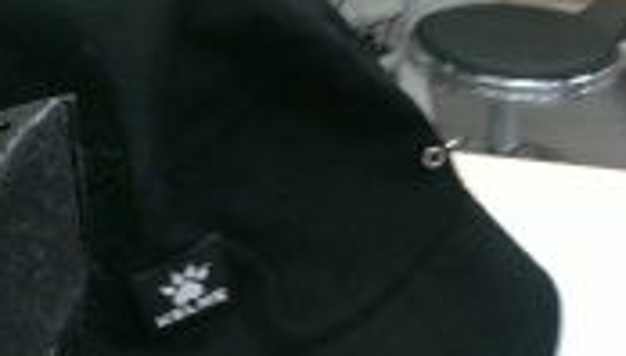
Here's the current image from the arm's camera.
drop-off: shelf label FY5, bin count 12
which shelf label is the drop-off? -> The drop-off is shelf label FY5.
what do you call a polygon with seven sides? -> A heptagon
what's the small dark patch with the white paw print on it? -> A brand logo tag
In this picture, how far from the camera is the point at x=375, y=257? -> 29.2 cm from the camera.
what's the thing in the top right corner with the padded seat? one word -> Stool
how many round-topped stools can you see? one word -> One
